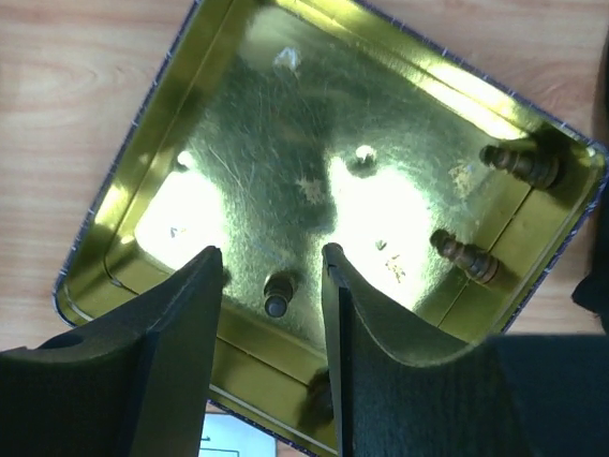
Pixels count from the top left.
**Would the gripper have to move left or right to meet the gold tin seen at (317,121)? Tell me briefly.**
Right.

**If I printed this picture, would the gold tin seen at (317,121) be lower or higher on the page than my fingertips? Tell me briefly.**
In the picture, the gold tin seen at (317,121) appears higher than the fingertips.

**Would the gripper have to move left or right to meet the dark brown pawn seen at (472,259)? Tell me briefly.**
Right.

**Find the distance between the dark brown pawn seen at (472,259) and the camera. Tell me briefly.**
Somewhere near 21.8cm.

